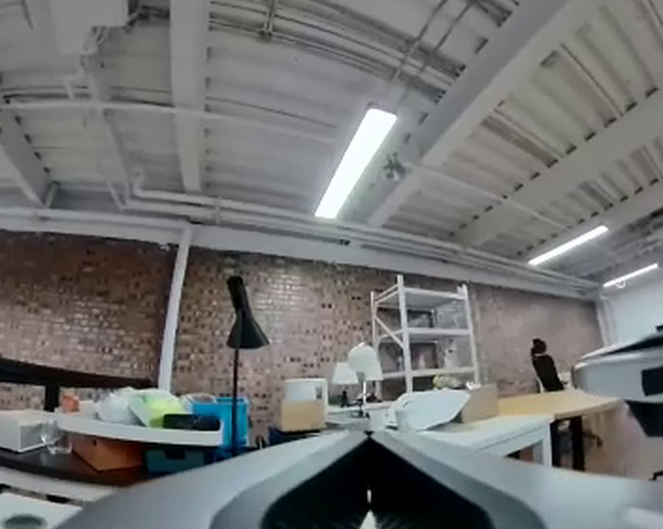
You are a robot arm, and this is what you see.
Distance of the point at (162, 413) from the lens? 1.9 ft
Relative to the camera, is the point at (164, 185) farther off than the point at (394, 78)? Answer yes or no. Yes
How much larger is the depth of the point at (317, 326) than that of the point at (460, 422)? 6.8 ft
